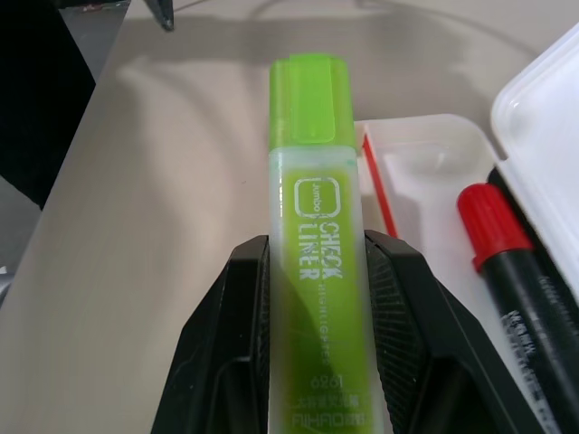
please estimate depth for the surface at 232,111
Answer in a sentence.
The camera sees the surface at 232,111 at a depth of 20.7 centimeters.
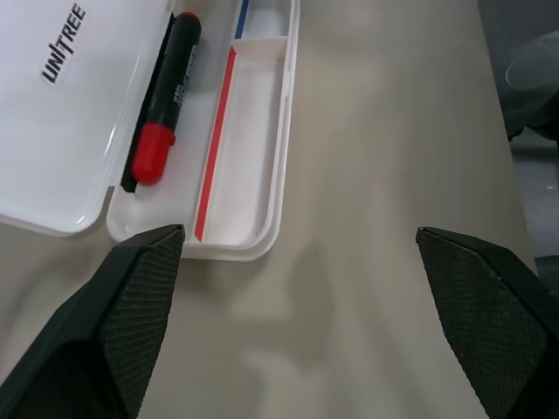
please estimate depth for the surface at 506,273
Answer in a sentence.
The camera sees the surface at 506,273 at a depth of 6.8 centimeters.
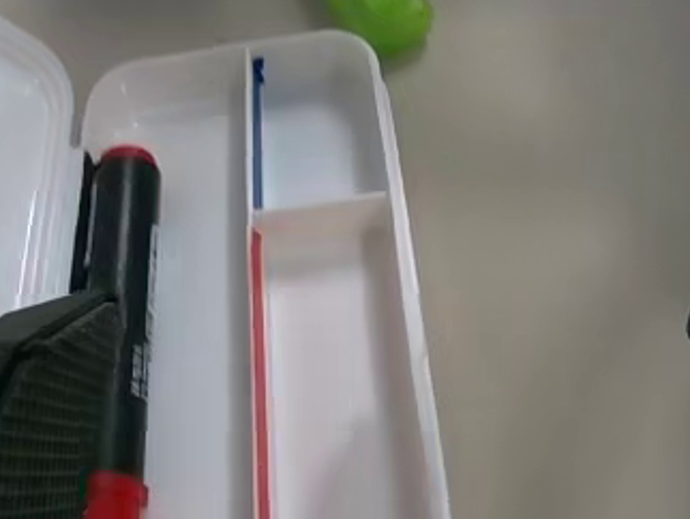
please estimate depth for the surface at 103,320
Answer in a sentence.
The camera sees the surface at 103,320 at a depth of 9.7 centimeters.
